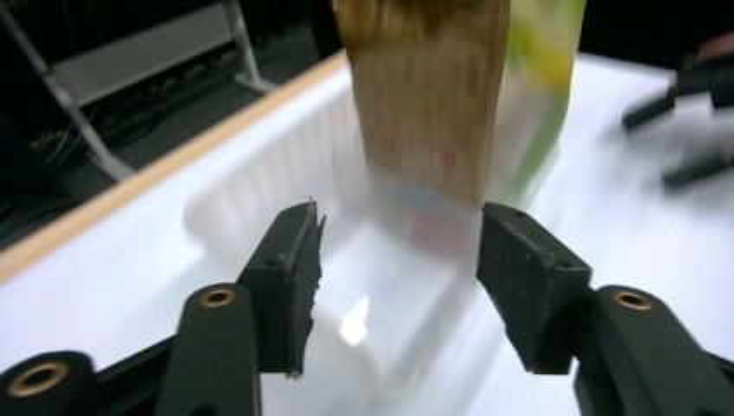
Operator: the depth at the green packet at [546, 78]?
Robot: Approximately 168 millimetres.
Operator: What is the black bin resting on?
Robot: The bin is white, and it's on a white table
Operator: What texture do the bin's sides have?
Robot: Vertical ridges
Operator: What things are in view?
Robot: Gripper fingers, a bin, two packages, a table
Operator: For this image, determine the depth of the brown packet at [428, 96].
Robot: Approximately 173 millimetres.
